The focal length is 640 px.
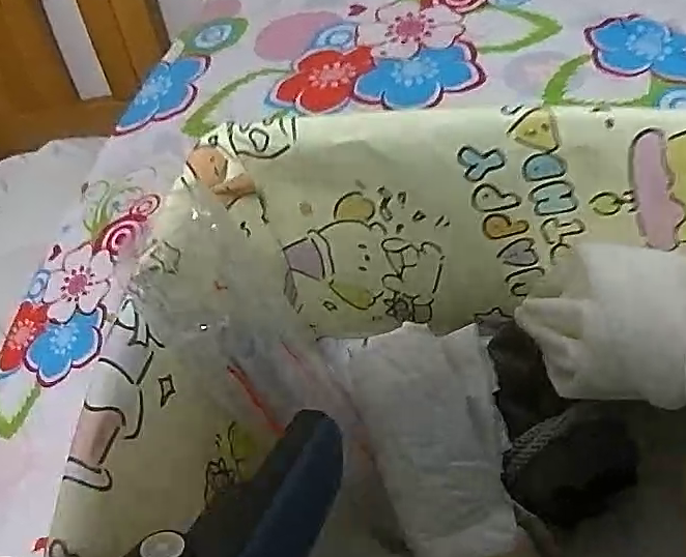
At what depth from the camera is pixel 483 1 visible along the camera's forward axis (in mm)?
394

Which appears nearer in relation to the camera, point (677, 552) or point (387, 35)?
point (677, 552)

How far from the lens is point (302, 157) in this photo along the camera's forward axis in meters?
0.166

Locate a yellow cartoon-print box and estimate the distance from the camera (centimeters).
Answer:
(431,191), 16.3 centimeters

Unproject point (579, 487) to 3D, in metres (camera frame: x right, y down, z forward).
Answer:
(0.057, 0.054, 0.147)

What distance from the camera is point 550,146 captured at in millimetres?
147

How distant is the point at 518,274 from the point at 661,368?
65mm

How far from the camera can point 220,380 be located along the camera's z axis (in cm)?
15.2

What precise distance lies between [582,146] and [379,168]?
2.04 inches

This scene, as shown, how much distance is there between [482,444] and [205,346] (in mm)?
72

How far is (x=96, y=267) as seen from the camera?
295mm

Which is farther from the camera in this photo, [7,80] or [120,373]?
[7,80]

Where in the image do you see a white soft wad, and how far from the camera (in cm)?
(623, 330), 11.8 cm

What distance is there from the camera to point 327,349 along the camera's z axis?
0.189 metres

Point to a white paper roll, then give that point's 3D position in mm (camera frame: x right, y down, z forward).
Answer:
(447, 460), at (25, 46, 154)

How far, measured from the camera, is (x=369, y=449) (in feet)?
0.546

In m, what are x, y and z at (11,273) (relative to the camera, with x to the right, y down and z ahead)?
(-0.252, -0.001, 0.431)

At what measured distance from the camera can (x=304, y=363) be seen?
0.605 ft

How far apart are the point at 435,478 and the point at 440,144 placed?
83 millimetres
